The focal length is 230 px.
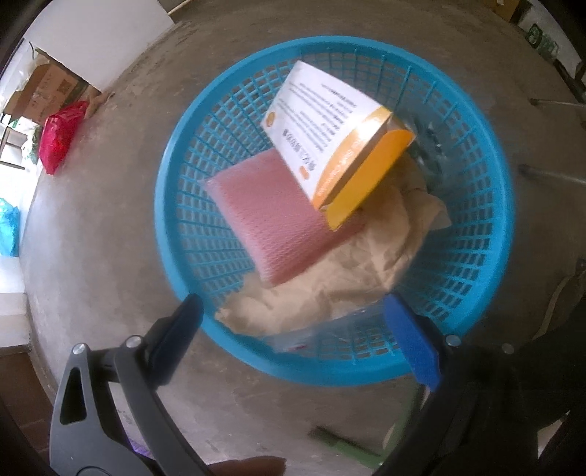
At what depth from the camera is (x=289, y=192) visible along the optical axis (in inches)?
5.82

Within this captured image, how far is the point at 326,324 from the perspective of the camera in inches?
4.54

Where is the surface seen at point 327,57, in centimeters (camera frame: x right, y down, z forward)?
(2.7, -14.5, 14.1)

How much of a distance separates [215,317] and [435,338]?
0.375 ft

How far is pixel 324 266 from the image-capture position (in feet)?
0.43

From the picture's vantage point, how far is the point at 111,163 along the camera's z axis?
43.5 centimetres

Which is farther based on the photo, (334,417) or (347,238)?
(334,417)

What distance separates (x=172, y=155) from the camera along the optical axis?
0.14m

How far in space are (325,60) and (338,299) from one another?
0.18m

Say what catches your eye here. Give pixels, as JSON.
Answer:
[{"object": "round blue mesh basket", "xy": [473, 256]}, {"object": "clear plastic bag", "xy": [314, 333]}]

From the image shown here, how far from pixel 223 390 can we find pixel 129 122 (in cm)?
68.7

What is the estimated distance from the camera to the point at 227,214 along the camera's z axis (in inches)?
6.13

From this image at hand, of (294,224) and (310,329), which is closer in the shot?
(310,329)

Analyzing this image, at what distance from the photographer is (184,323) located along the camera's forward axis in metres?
0.08

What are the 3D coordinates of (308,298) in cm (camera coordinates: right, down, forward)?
(0.7, 3.4, 11.7)

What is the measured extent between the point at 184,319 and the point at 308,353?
0.07 m

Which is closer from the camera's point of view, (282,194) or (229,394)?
(282,194)

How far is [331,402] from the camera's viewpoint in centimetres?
29.2
